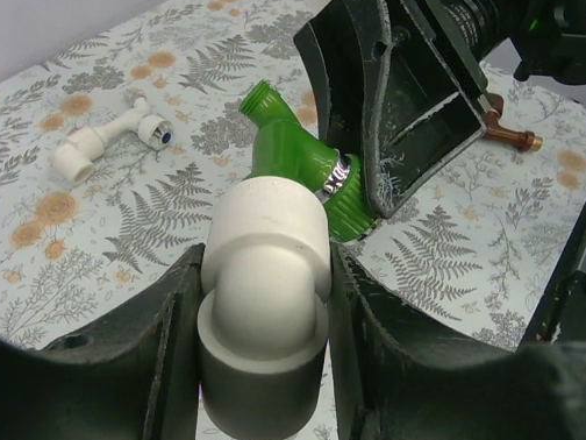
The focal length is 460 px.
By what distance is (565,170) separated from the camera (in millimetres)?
607

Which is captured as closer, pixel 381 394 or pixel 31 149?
pixel 381 394

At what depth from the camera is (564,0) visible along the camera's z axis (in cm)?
25.9

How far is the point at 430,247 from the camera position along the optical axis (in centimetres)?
51.2

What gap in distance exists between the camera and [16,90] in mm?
595

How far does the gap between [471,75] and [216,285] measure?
0.569 ft

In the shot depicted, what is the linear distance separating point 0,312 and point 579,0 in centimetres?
51.3

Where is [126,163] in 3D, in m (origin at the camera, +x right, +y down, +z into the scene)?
(-0.202, -0.068, 0.540)

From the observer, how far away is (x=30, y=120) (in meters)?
0.57

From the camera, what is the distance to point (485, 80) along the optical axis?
0.758ft

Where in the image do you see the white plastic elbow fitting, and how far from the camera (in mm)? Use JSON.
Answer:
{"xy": [266, 232], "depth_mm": 117}

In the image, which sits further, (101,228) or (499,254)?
(499,254)

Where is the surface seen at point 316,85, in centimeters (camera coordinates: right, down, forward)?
(1.3, -7.6, 25.5)

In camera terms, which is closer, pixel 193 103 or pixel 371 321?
pixel 371 321

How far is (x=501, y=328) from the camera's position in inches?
18.26

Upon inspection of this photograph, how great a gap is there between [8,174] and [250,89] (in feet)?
1.08

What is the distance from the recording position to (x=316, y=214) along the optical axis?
13.3 centimetres

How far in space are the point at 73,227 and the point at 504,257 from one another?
0.47m
